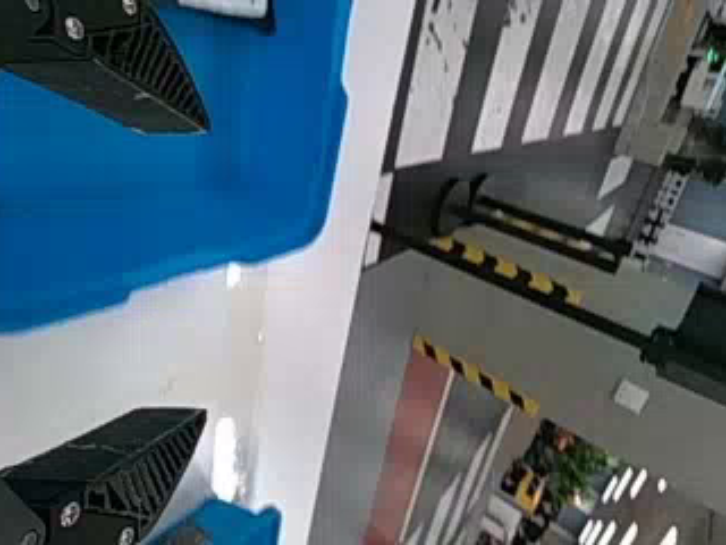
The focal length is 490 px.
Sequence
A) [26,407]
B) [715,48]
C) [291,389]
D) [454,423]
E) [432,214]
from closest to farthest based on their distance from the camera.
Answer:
[26,407], [291,389], [432,214], [454,423], [715,48]

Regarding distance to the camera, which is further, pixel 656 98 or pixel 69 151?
pixel 656 98

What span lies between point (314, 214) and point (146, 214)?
117 mm

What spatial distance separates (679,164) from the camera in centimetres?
1114.9

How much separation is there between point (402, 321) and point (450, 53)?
139.9 cm

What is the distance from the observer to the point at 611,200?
7198 mm

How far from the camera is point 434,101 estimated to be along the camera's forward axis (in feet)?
6.800

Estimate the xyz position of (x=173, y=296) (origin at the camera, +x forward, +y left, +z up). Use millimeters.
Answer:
(396, 150, -19)

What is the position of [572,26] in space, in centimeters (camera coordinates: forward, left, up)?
(303.8, -133.7, 157.1)

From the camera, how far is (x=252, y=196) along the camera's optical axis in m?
0.389

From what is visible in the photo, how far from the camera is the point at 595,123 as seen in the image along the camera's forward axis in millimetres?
4537

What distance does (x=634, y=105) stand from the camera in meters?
5.723

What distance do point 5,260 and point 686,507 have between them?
768.1 cm

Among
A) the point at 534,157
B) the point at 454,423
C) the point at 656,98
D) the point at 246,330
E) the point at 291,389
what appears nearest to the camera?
the point at 246,330

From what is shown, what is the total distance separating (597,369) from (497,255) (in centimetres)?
74.5

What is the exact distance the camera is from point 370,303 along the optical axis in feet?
7.742

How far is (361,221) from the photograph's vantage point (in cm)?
57.9

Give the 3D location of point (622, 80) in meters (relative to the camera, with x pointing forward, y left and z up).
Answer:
(4.742, -2.594, 1.917)

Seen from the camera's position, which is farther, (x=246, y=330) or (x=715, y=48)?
(x=715, y=48)

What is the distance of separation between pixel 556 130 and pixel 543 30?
1.071 m

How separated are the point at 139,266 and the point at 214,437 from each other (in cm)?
28.5

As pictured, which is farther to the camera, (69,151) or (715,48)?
(715,48)

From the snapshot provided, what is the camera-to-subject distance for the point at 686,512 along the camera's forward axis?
5859 mm
